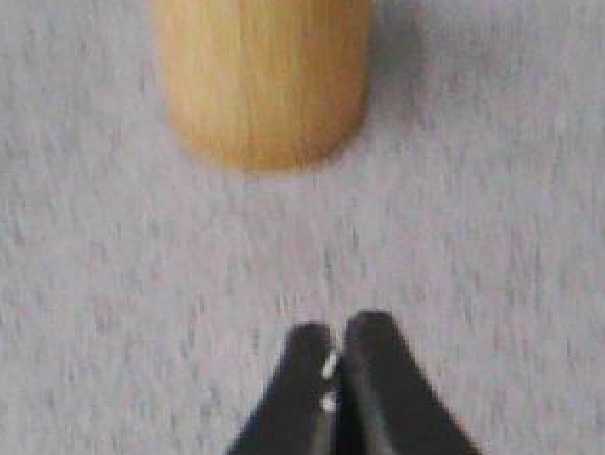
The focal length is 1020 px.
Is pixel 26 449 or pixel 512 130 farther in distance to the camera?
pixel 512 130

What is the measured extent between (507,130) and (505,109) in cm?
1.2

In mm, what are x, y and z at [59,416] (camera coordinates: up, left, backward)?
(-54, 71, -312)

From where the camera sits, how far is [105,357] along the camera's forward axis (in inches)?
12.79

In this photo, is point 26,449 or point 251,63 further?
point 251,63

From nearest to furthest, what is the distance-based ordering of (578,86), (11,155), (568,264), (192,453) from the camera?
1. (192,453)
2. (568,264)
3. (11,155)
4. (578,86)

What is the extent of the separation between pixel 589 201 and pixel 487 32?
3.92 inches

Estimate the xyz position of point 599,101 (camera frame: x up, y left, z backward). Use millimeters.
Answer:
(50, -119, -406)

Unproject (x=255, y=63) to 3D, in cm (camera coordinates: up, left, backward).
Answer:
(5.4, 1.6, -33.6)

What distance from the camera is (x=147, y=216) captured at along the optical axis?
14.24 inches

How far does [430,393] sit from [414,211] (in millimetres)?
271

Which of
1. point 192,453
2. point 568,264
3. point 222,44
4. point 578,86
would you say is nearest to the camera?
point 192,453

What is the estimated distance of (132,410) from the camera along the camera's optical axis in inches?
12.34

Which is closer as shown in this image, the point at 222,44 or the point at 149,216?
the point at 222,44

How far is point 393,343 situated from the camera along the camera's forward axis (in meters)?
0.109

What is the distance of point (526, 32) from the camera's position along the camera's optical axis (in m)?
0.434

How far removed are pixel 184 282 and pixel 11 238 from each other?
6.2 cm

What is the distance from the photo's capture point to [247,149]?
36.6 centimetres

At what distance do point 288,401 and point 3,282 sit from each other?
265 mm

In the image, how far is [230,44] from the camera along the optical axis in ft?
1.073

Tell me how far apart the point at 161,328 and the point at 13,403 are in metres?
0.048

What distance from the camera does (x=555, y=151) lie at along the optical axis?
1.270 feet

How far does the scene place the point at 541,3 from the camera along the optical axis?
449 mm
